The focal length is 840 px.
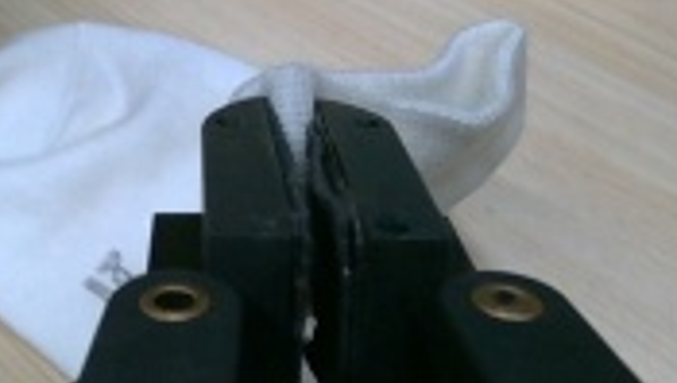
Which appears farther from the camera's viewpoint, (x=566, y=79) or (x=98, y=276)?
(x=566, y=79)

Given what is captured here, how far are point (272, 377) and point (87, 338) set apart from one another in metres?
0.100

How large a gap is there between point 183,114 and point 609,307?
9.7 centimetres

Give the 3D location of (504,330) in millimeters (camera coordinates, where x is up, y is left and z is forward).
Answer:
(-10, -12, 66)

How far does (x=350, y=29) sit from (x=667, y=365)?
0.100 meters

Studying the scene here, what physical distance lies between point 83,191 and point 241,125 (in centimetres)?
10.4

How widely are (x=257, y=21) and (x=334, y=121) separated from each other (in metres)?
0.124

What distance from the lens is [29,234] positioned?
17.6 centimetres

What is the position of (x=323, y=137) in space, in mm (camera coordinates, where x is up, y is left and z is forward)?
(6, 2, 90)

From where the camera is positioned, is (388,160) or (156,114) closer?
(388,160)

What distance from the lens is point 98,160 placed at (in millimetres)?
186

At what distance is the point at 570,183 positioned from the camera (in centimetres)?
18.6

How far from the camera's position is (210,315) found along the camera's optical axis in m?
0.066

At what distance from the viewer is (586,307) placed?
172 millimetres

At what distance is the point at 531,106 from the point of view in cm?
19.6

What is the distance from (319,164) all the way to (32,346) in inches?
4.03

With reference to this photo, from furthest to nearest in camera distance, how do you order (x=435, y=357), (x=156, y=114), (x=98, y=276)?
(x=156, y=114) > (x=98, y=276) > (x=435, y=357)

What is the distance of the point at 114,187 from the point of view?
0.183 metres

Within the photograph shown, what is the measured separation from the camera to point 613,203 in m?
0.184

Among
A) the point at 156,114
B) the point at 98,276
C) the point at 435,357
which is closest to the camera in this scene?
the point at 435,357

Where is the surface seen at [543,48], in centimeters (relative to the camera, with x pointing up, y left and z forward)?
(3.4, -4.7, 20.4)

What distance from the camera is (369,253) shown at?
2.80 inches

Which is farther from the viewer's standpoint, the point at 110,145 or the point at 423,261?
the point at 110,145
